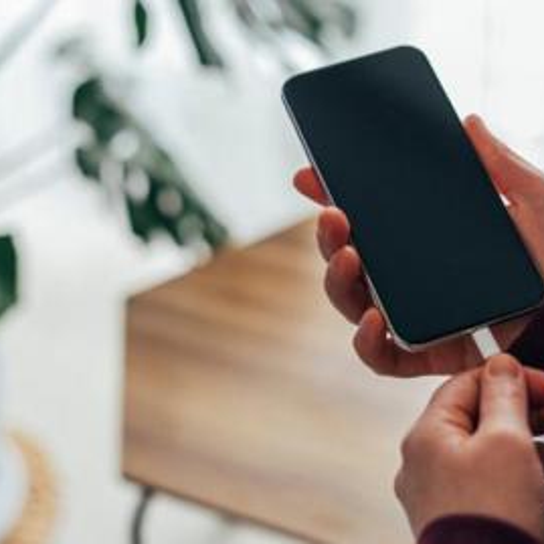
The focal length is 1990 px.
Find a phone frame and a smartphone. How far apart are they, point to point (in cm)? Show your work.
Phone frame: at (354, 243), depth: about 94.0 cm
Smartphone: at (413, 197), depth: about 95.6 cm
Offset across the image: about 3.6 cm
Depth offset = 95.6 - 94.0 = 1.6 cm
Distance = sqrt(offset across the image^2 + depth offset^2) = sqrt(3.6^2 + 1.6^2) = 3.9 cm
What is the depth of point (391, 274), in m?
0.934
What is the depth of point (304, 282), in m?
1.237
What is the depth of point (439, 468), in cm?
82.8
